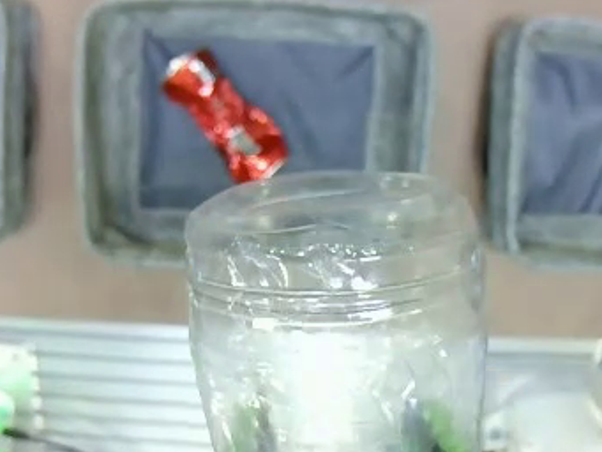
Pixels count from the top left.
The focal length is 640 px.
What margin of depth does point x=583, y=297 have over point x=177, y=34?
It's 9.5 centimeters deeper.
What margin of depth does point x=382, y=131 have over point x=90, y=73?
It's 7.9 centimeters deeper.
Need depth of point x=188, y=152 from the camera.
Depth: 58.6 centimeters.
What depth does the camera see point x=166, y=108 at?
About 57.3 centimeters.
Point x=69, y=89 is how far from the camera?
Approximately 56.9 centimeters.
